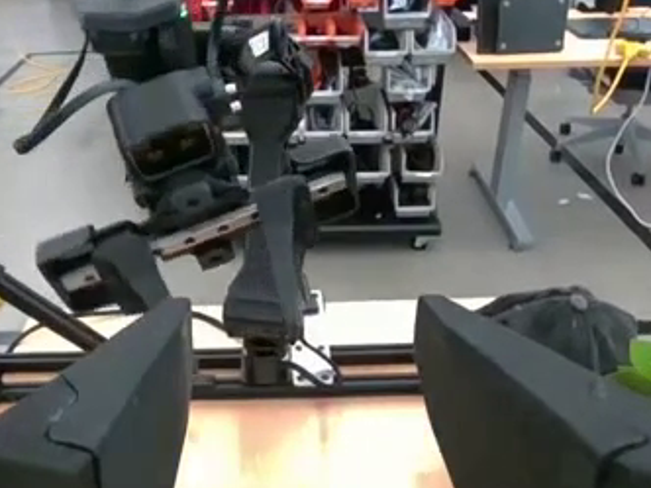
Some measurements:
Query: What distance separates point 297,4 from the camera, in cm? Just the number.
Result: 251.6
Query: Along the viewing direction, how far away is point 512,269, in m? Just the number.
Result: 2.707
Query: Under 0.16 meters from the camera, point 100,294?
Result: no
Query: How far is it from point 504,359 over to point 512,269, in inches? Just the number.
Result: 107.3
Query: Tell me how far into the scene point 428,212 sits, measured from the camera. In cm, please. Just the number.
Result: 277.1
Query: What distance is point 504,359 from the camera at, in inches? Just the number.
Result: 3.3
